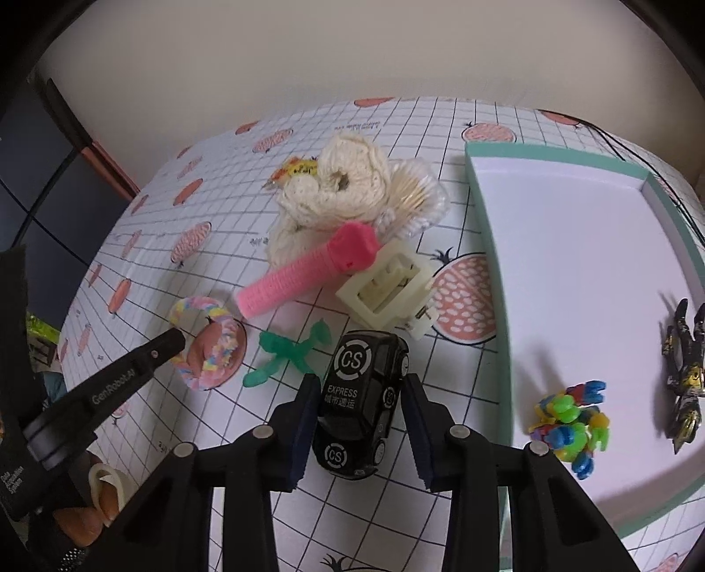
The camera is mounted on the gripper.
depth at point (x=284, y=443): 7 centimeters
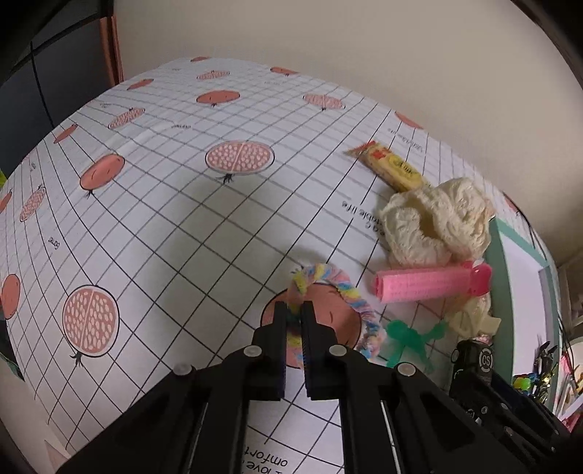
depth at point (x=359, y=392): 6 centimeters
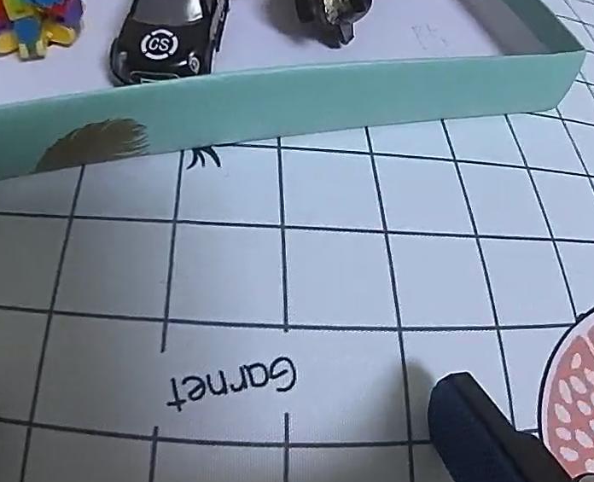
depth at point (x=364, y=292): 13 centimeters
